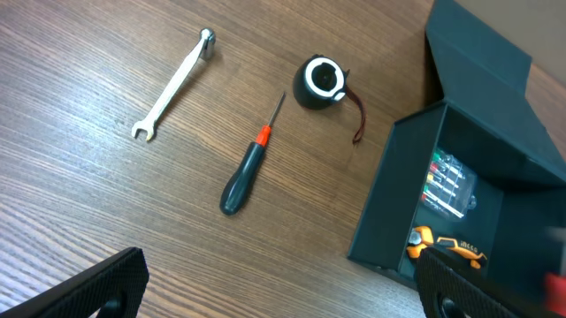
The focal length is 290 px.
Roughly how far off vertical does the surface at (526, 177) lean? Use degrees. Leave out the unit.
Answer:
2
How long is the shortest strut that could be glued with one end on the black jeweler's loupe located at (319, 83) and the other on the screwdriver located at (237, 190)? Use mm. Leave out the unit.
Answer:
20
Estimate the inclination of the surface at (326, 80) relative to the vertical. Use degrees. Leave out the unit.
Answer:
80
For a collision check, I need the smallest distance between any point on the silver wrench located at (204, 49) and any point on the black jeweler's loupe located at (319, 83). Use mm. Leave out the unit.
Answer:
89
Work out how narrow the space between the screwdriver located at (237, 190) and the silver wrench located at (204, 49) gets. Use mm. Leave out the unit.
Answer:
82
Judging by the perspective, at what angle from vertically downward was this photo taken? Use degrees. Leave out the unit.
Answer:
20
